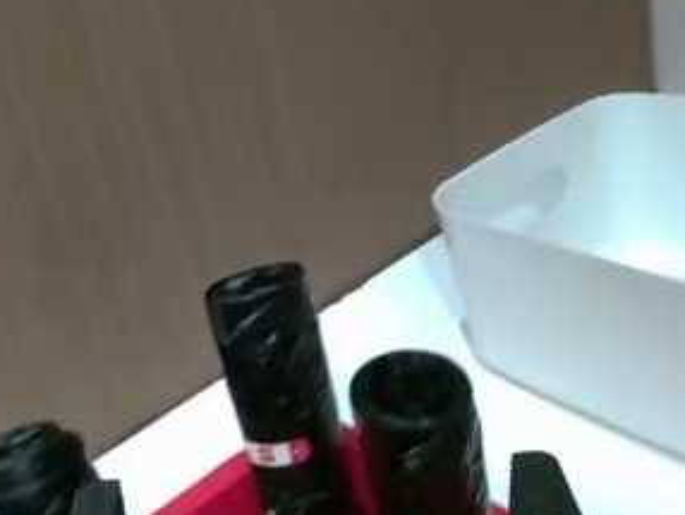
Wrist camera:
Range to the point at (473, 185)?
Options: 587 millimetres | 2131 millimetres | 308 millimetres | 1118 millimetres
587 millimetres
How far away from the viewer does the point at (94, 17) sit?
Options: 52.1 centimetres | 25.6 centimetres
52.1 centimetres
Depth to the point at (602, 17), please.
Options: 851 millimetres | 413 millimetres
851 millimetres
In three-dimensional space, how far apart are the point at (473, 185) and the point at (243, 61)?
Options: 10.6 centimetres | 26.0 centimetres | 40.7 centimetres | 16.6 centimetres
16.6 centimetres
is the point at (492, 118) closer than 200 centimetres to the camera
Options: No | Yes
Yes
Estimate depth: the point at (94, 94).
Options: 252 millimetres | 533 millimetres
533 millimetres
